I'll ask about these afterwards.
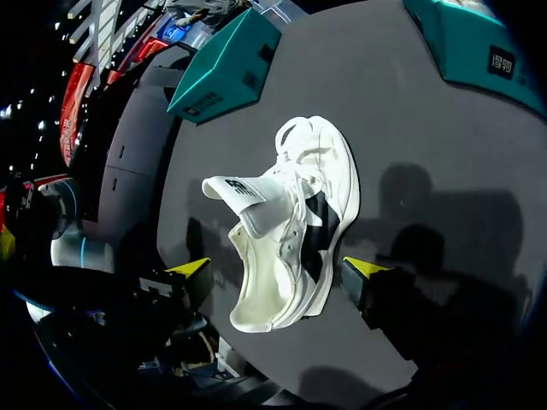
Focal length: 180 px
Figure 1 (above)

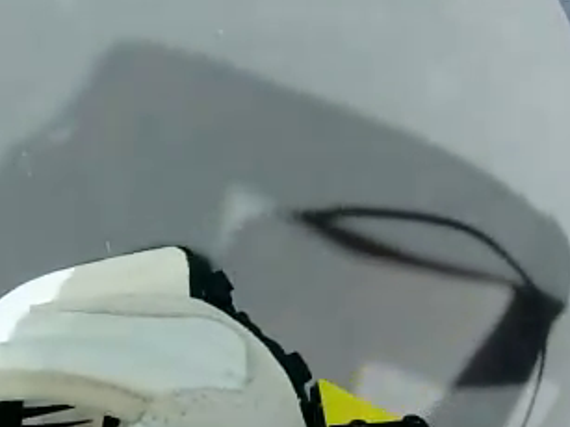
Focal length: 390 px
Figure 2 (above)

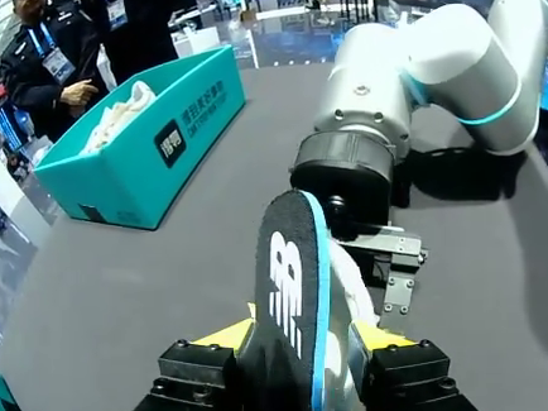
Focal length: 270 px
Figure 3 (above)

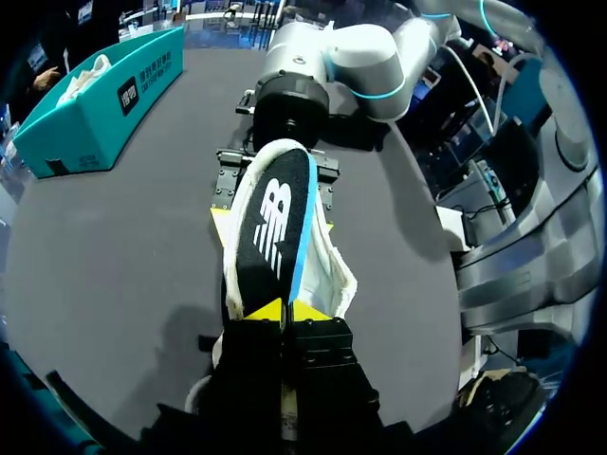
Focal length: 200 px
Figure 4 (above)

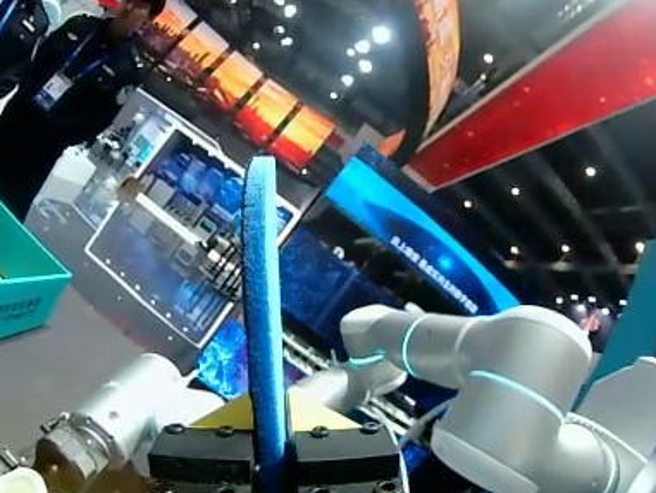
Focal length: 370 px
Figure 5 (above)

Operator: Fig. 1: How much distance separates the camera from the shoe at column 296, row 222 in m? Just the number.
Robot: 0.163
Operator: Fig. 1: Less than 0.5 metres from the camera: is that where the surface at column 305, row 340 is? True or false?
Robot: true
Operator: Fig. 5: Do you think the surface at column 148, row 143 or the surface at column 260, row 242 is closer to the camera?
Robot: surface at column 260, row 242
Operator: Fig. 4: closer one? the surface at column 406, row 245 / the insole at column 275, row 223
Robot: insole at column 275, row 223
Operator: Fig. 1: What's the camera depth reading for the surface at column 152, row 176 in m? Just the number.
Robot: 2.053
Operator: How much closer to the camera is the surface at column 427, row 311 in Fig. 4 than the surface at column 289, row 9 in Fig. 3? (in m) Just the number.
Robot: 3.863
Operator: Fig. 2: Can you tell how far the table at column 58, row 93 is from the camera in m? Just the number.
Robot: 0.215
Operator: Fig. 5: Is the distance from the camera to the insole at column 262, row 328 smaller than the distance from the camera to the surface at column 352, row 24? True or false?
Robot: true
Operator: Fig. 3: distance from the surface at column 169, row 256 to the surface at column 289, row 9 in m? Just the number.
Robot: 5.376
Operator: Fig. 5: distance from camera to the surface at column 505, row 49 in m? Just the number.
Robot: 3.425
